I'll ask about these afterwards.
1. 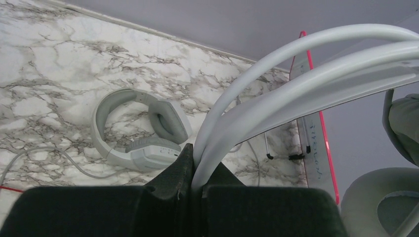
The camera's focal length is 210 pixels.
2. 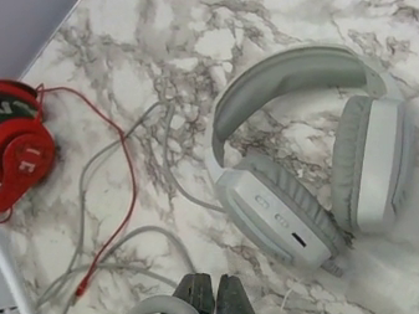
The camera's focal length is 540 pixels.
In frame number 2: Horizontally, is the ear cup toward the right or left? Right
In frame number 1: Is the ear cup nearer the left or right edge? Left
